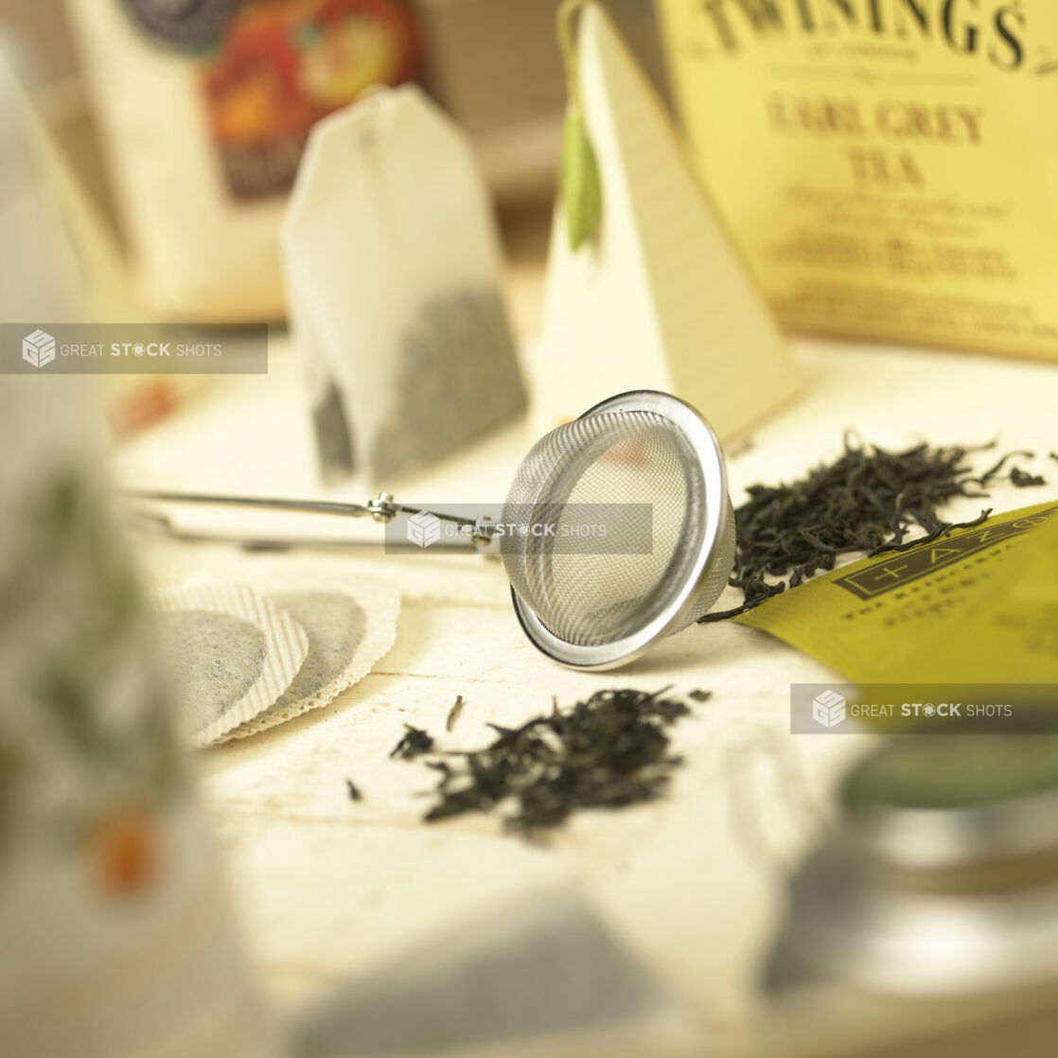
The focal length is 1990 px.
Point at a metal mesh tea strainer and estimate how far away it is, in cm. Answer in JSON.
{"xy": [615, 573], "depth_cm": 31.8}
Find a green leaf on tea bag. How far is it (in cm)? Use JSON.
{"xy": [580, 182], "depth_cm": 38.3}
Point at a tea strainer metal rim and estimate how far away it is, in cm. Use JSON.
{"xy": [704, 541], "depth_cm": 30.7}
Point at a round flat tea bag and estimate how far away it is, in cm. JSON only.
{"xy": [332, 642], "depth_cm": 33.8}
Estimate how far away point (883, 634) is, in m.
0.302
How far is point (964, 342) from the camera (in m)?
0.416
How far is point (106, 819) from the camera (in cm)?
23.2
